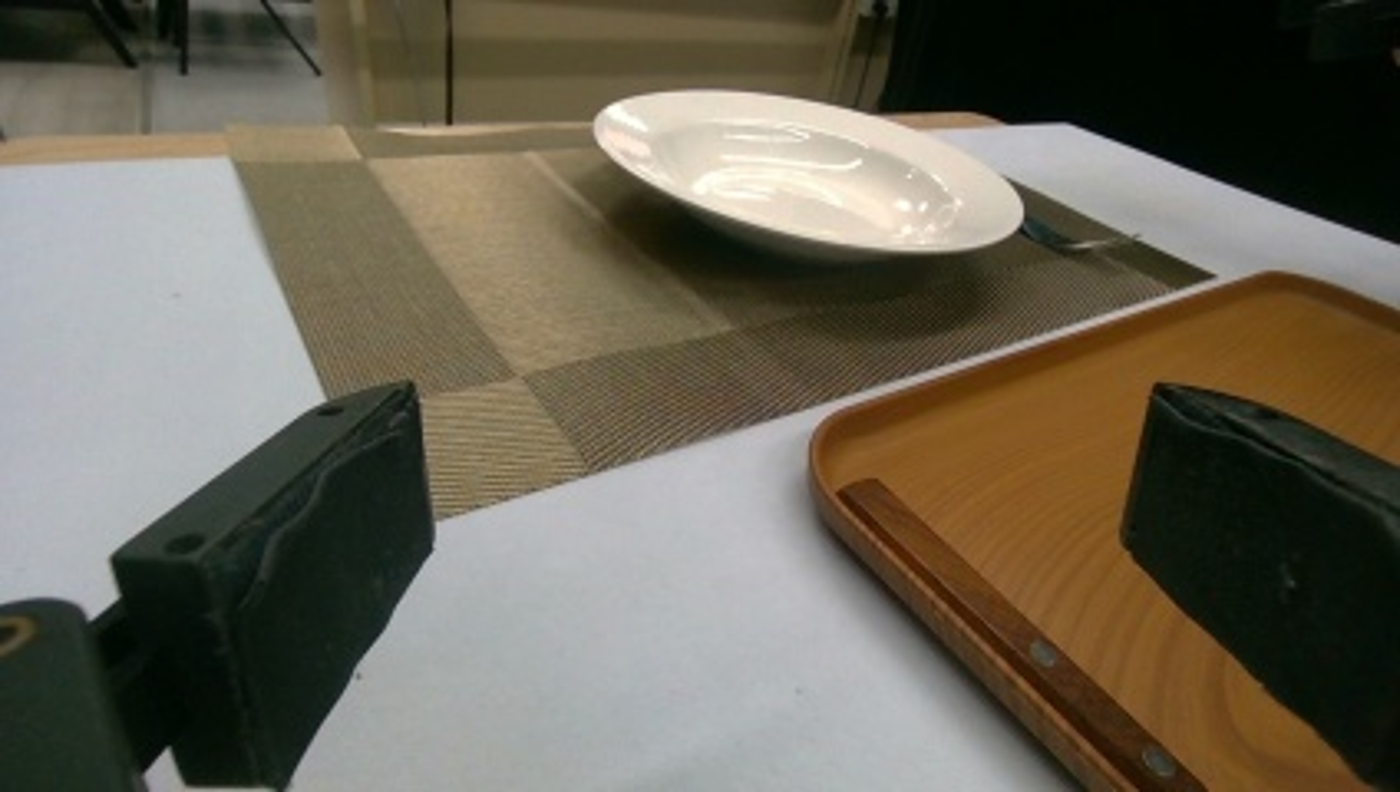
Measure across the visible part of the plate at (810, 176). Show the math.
Physical size ≈ 20.0 cm
Edge pixels: (596, 130), (1015, 227)
Apparent size = √((1015 - 596)² + (227 - 130)²) = 430 px
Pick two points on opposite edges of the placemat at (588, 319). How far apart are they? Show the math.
Physical size ≈ 34.0 cm
Edge pixels: (297, 323), (1093, 314)
Apparent size = √((1093 - 297)² + (323 - 314)²) = 796 px
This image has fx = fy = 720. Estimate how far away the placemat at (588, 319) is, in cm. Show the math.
Depth = focal length · physical size / apparent size = 720 · 34.0 / 796 = 30.8 cm
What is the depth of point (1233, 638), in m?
0.08
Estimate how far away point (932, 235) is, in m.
0.34
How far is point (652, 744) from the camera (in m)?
0.14
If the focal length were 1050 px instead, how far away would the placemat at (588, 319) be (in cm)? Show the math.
Depth = focal length · physical size / apparent size = 1050 · 34.0 / 796 = 44.8 cm
